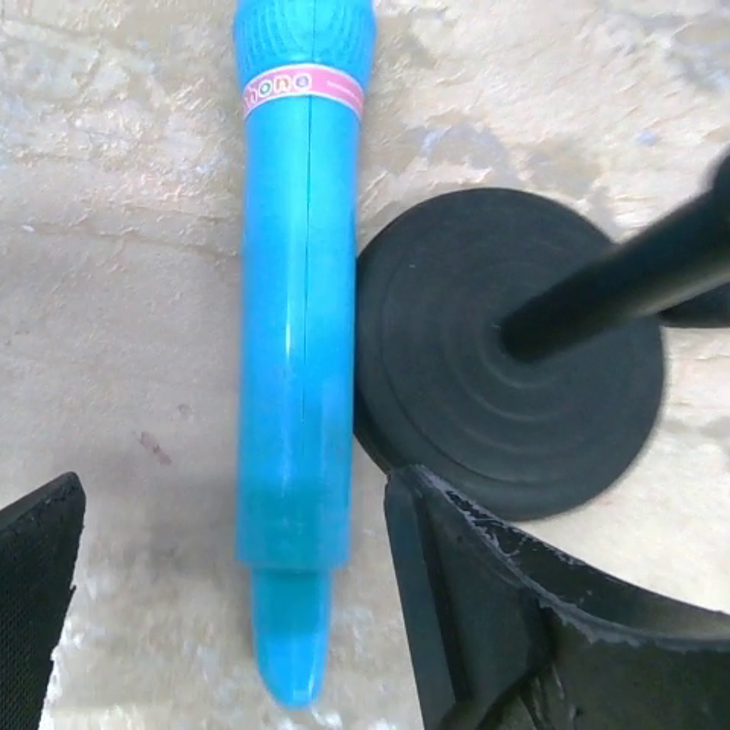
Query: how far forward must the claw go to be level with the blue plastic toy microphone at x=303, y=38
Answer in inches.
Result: 4.6 inches
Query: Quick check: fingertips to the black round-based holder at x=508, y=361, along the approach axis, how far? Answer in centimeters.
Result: 5.3 centimeters
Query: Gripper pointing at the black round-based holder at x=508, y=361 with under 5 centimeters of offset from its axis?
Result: No
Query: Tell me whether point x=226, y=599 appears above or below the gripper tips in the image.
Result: Below
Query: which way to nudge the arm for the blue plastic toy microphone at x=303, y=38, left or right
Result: Right
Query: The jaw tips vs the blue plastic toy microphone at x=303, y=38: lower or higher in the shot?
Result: Lower
